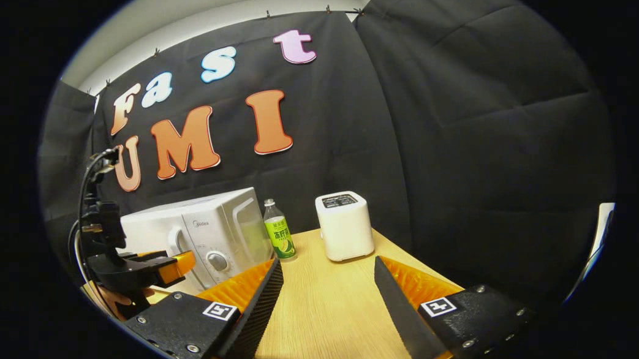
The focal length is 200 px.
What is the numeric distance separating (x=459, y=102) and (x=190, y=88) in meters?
1.118

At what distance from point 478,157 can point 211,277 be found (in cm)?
80.2

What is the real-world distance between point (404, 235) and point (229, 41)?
1.424 meters

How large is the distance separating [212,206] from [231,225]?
0.191ft

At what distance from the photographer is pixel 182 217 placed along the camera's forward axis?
0.291 m

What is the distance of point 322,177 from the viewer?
31.67 inches

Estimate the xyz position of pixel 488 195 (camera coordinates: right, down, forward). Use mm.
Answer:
(533, 64, 441)

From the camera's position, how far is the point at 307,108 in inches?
30.38

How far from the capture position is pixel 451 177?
0.581 metres

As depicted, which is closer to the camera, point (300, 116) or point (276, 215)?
point (276, 215)

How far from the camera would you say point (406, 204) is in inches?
32.34

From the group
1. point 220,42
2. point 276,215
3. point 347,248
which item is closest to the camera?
point 347,248

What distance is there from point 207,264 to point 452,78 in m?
0.915

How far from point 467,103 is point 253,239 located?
77.7 cm

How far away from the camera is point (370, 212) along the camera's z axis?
82.2 centimetres

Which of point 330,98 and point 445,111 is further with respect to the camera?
point 330,98

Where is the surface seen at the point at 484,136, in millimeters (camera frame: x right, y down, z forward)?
(510, -148, 428)

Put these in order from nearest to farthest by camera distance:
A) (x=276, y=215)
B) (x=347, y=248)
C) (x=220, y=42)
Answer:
(x=347, y=248)
(x=276, y=215)
(x=220, y=42)

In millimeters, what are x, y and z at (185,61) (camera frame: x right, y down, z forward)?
(-716, -692, 650)

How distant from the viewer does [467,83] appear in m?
0.421

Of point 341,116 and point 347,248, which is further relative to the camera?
point 341,116

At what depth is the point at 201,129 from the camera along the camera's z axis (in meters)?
0.705

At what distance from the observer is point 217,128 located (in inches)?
28.27
